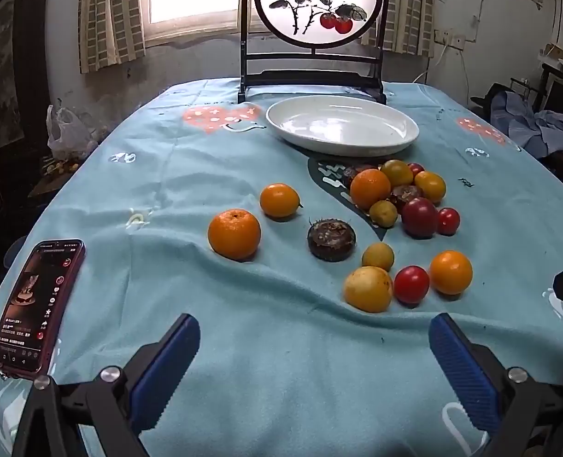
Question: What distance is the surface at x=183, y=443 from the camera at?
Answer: around 12.0 cm

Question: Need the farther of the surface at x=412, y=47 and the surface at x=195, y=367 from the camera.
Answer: the surface at x=412, y=47

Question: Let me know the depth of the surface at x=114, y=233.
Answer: around 26.9 cm

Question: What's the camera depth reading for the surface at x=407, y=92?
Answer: around 72.5 cm

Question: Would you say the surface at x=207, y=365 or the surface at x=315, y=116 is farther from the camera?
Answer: the surface at x=315, y=116

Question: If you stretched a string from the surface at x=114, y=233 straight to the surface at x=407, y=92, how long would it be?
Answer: around 82.9 cm

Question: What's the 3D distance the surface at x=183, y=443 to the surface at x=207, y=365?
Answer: around 5.7 cm

